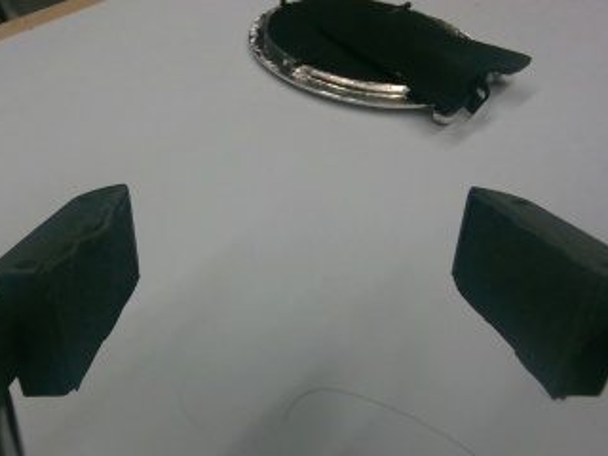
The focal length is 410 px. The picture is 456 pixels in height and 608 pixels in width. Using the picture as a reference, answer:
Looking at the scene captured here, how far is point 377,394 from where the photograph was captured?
13.6 cm

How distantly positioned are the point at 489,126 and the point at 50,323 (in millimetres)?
227

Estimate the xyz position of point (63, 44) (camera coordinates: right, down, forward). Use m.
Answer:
(-0.200, -0.153, 0.325)

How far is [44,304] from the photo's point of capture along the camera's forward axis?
0.063 m

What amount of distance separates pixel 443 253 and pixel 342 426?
81 millimetres

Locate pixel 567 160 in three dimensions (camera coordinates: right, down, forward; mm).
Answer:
(126, -32, 208)

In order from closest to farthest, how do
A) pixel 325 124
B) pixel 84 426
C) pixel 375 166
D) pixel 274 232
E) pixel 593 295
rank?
pixel 593 295, pixel 84 426, pixel 274 232, pixel 375 166, pixel 325 124

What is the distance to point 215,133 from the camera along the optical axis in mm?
233

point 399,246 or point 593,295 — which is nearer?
point 593,295

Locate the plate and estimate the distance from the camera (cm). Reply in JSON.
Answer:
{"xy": [314, 80], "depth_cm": 25.5}

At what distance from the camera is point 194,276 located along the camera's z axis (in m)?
0.167

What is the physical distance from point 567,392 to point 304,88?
0.223 meters

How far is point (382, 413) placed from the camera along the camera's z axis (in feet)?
0.433

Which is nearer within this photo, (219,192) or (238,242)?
(238,242)

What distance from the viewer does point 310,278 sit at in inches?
6.53

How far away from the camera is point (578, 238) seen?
77 millimetres

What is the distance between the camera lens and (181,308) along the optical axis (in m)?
0.157

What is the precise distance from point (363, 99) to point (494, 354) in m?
0.156
